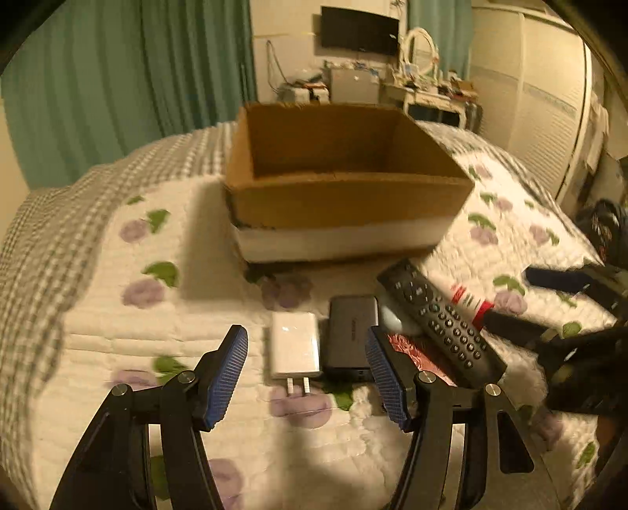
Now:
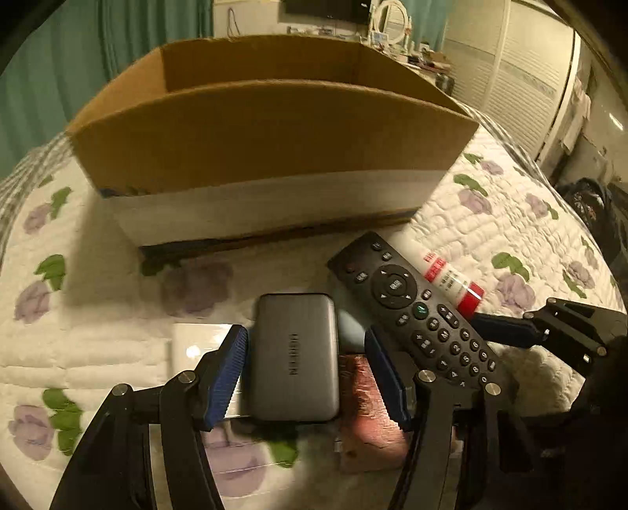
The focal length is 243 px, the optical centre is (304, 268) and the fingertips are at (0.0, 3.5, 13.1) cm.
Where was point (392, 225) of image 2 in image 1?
[419, 254]
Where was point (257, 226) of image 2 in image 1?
[329, 254]
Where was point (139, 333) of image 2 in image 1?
[245, 320]
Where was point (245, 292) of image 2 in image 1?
[321, 296]
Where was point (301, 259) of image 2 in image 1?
[358, 274]
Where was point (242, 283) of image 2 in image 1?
[318, 289]
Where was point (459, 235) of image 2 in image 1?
[469, 262]
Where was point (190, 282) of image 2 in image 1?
[281, 288]
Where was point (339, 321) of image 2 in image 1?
[382, 313]
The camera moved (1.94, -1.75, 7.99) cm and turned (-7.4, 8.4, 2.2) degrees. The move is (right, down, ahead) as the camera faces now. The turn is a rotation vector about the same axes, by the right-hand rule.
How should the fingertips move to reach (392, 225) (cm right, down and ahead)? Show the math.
In image 1: (419, 254)
Lens distortion: too large to triangulate
Estimated depth ≈ 18.6 cm
Right of the camera ≈ 7.2 cm
Down from the camera ≈ -3.5 cm
Offset = (right, down, depth) - fingertips = (7.2, -3.5, 18.6) - (0.0, 3.5, 13.1) = (7.2, -7.0, 5.5) cm
If I closed now, would that point be between the fingertips? no
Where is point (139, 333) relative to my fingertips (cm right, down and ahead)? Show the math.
In image 1: (245, 320)
Lens distortion: too large to triangulate
Estimated depth ≈ 11.5 cm
Right of the camera ≈ -9.8 cm
Down from the camera ≈ 3.8 cm
Offset = (right, down, depth) - fingertips = (-9.8, 3.8, 11.5) - (0.0, 3.5, 13.1) = (-9.8, 0.3, -1.6) cm
If I closed now, would that point be between the fingertips? no
